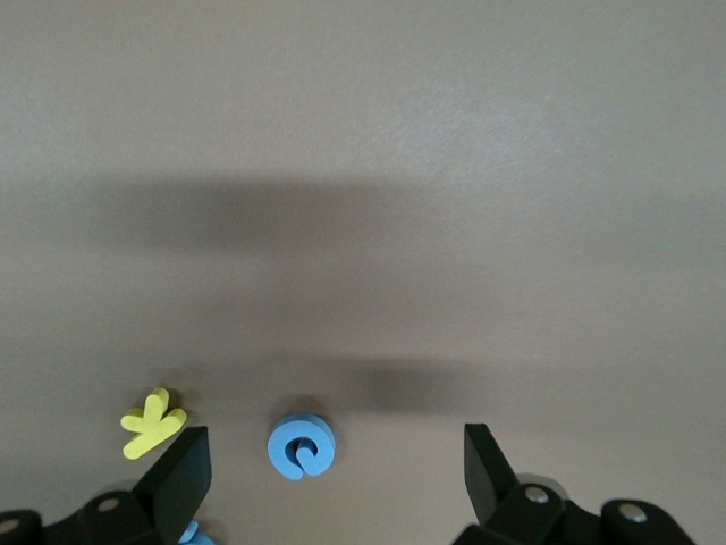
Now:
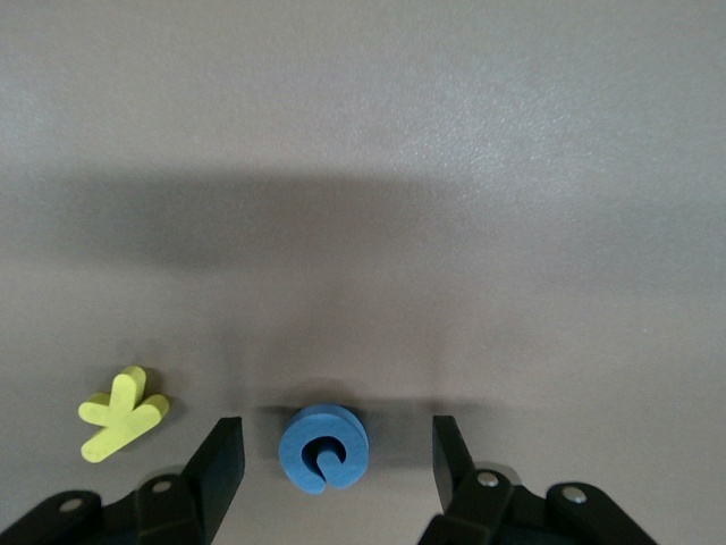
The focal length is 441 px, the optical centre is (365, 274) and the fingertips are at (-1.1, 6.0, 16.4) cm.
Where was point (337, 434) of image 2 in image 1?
[310, 435]
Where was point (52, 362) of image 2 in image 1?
[100, 386]
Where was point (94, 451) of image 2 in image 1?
[133, 451]
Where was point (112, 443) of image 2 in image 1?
[146, 444]
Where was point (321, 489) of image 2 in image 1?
[300, 476]
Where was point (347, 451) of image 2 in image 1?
[318, 447]
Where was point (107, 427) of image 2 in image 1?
[141, 433]
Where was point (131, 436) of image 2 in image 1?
[159, 439]
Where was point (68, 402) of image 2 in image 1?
[113, 415]
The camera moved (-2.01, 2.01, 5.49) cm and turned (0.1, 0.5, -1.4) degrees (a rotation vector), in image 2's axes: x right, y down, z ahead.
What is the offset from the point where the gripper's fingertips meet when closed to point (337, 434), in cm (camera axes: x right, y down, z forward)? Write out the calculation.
In image 1: (310, 435)
Lens distortion: small
With the camera's turn undone = (310, 435) rotated by (-0.1, -0.5, 1.4) degrees = (302, 435)
Shift in x = 302 - 337 = -35 px
Pixels from centre = 302 - 365 = -63 px
Depth = (focal length × move right - pixels from centre × move ahead) / shift = (441 × (-2.01) - (-63) × 5.49) / (-35) = (-886.41 - (-345.87)) / (-35) = -540.54 / (-35) = 15.4 cm
Right of the camera = (x - centre x) × depth / focal length = (337 - 365) × 15.4 / 441 = -1.0 cm
Down from the camera = (y - centre y) × depth / focal length = (434 - 274) × 15.4 / 441 = 5.6 cm
Offset = (right, down, depth) - fingertips = (-1.0, 5.6, 15.4) - (-1.1, 6.0, 16.4) = (0.1, -0.4, -1.0) cm
If I closed now, would that point be between the fingertips? yes
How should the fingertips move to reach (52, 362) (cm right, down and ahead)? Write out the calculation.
In image 1: (100, 386)
Lens distortion: small
With the camera's turn undone = (100, 386) rotated by (-0.1, -0.5, 1.4) degrees = (92, 381)
Shift in x = 92 - 52 = 40 px
Pixels from centre = 92 - 365 = -273 px
Depth = (focal length × move right - pixels from centre × move ahead) / shift = (441 × (-2.01) - (-273) × 5.49) / 40 = (-886.41 - (-1498.77)) / 40 = 612.36 / 40 = 15.3 cm
Right of the camera = (x - centre x) × depth / focal length = (52 - 365) × 15.3 / 441 = -10.9 cm
Down from the camera = (y - centre y) × depth / focal length = (362 - 274) × 15.3 / 441 = 3.1 cm
Offset = (right, down, depth) - fingertips = (-10.9, 3.1, 15.3) - (-1.1, 6.0, 16.4) = (-9.8, -2.9, -1.1) cm
If I closed now, would that point be between the fingertips? no
